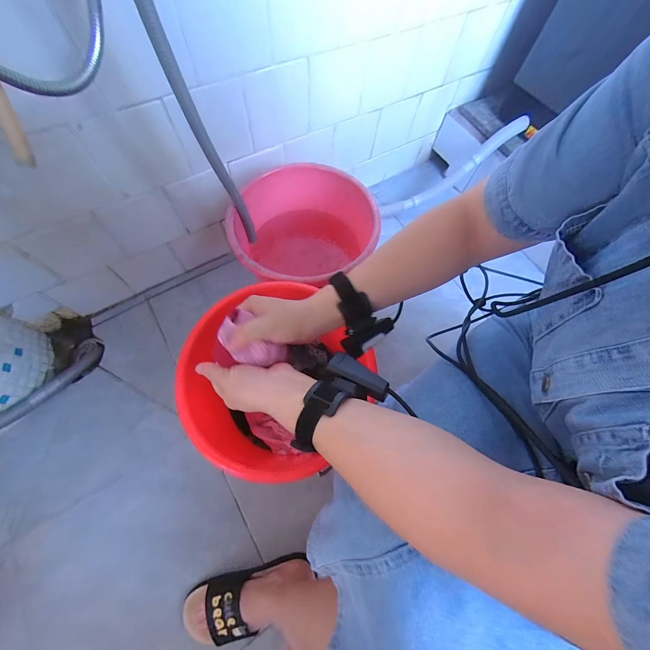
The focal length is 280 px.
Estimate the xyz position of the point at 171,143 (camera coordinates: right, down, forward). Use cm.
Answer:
(-30.1, -35.5, 55.0)

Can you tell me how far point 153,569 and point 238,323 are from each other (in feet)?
1.996

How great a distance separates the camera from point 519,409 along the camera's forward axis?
29.2cm

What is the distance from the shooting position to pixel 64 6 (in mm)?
344

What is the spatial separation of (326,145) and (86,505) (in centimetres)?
102.4

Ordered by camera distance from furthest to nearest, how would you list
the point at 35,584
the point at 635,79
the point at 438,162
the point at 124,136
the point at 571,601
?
the point at 438,162, the point at 35,584, the point at 124,136, the point at 635,79, the point at 571,601

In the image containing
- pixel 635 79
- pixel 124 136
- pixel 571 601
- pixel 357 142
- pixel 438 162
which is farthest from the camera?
pixel 438 162

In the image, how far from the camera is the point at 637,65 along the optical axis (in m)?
0.169

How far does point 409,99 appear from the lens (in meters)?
0.795

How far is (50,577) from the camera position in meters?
0.550

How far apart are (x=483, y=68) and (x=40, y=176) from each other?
1.157 m

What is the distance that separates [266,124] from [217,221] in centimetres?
26.3

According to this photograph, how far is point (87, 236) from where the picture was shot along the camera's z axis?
0.597m

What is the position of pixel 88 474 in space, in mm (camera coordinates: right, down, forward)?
(-521, 330, 619)

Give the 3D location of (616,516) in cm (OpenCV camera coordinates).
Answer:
(15.5, 10.1, 14.9)

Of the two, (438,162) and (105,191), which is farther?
(438,162)

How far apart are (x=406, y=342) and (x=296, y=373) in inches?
20.41

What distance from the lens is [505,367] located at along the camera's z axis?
0.323m

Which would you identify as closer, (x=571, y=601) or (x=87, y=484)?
(x=571, y=601)

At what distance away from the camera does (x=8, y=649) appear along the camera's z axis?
50.4 centimetres

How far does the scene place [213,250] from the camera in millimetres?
829

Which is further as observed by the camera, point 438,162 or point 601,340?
point 438,162

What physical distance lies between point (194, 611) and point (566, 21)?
1.460 m
